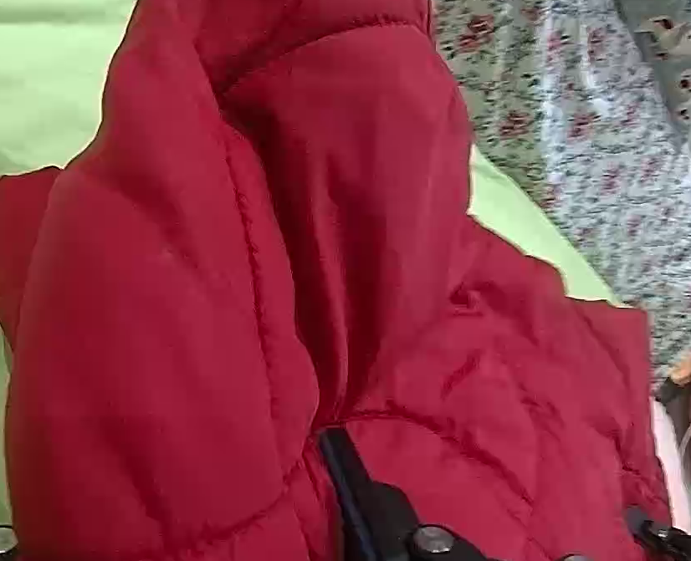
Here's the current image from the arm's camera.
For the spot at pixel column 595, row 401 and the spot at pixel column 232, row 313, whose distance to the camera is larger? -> the spot at pixel column 595, row 401
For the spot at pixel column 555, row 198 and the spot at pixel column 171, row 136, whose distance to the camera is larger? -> the spot at pixel column 555, row 198
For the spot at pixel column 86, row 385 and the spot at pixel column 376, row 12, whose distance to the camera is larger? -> the spot at pixel column 376, row 12
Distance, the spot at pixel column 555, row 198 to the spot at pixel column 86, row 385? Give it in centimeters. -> roughly 75.7 cm
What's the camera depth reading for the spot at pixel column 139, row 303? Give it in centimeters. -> roughly 6.9 cm
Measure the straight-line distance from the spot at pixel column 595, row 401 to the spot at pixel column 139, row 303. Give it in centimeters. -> roughly 30.3 cm
